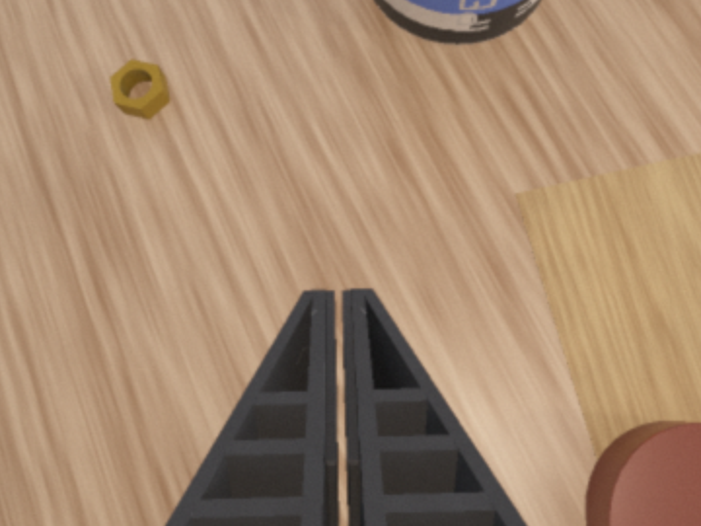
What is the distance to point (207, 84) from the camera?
0.822 feet

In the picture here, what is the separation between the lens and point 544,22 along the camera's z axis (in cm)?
24.9

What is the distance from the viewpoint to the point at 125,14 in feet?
0.85

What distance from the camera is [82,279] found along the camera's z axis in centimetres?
23.7

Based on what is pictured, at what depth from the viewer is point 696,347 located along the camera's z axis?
22.0cm

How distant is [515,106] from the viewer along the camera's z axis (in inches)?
9.54

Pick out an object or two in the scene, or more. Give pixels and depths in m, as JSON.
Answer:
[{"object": "nut", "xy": [131, 80], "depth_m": 0.248}]

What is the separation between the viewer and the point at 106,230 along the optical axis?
24.0 cm

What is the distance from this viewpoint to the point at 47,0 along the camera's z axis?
0.861 ft
